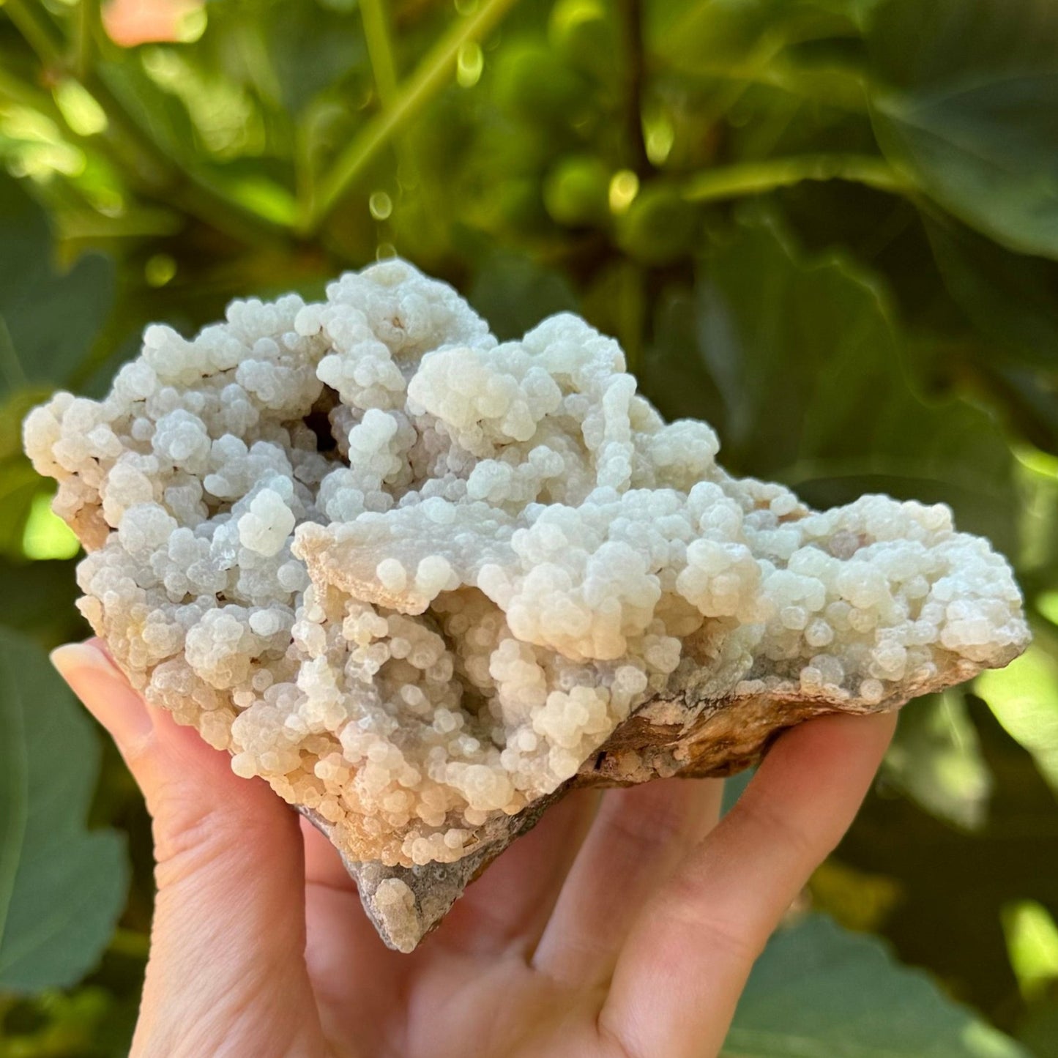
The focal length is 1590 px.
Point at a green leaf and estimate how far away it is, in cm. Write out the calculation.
Position in the image: (941, 761)
Opposite edges: (918, 699), (966, 829)
Apparent span = sqrt((966 - 918)**2 + (829 - 699)**2) = 139 px
Actual span ~ 3.1 cm
Distance = focal length * actual span / apparent span = 1590 * 3.1 / 139 = 35.5 cm
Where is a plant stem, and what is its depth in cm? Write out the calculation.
Position in the image: (791, 176)
Opposite edges: (684, 187), (893, 169)
Apparent span = sqrt((893 - 684)**2 + (187 - 169)**2) = 210 px
Actual span ~ 5.2 cm
Distance = focal length * actual span / apparent span = 1590 * 5.2 / 210 = 39.4 cm
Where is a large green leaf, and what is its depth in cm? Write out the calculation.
Position in the image: (822, 383)
Opposite edges: (673, 297), (1012, 520)
Apparent span = sqrt((1012 - 673)**2 + (520 - 297)**2) = 406 px
Actual span ~ 9.3 cm
Distance = focal length * actual span / apparent span = 1590 * 9.3 / 406 = 36.4 cm
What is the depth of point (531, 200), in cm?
40.6
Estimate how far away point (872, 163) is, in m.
0.393
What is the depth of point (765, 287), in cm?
36.8
